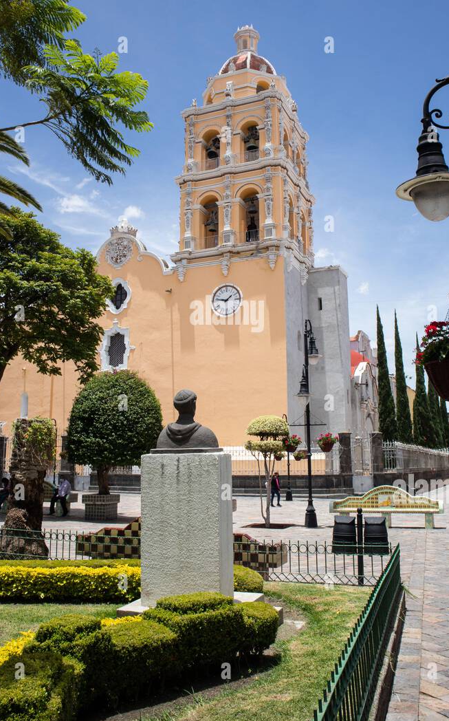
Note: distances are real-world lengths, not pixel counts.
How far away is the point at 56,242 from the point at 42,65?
38.9ft

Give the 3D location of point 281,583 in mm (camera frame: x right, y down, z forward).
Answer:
(873, 3396, 9246)

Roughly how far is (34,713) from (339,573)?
7.62 metres

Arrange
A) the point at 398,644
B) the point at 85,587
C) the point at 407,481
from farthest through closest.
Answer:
the point at 407,481 > the point at 85,587 > the point at 398,644

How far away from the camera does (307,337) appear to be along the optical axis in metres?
20.3

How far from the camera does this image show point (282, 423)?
17.3 m

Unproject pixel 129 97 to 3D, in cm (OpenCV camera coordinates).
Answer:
(-141, -390, 880)

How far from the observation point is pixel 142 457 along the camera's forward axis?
6456mm

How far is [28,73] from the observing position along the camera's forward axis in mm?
8809

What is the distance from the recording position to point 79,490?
29913mm

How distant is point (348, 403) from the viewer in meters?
31.9

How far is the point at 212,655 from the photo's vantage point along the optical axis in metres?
5.31

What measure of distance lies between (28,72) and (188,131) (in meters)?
26.6

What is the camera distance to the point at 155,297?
33.6m

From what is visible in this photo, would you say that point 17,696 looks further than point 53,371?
No

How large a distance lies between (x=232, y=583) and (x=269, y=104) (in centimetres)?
2958

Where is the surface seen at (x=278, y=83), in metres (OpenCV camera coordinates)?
(3.11, -15.84, 33.92)

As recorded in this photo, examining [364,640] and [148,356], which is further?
[148,356]

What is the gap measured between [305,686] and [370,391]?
38.1 metres

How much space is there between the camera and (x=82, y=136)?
9240mm

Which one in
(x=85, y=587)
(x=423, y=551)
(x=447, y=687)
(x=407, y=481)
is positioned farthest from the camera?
(x=407, y=481)

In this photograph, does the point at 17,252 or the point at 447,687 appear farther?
the point at 17,252

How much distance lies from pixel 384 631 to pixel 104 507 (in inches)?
580
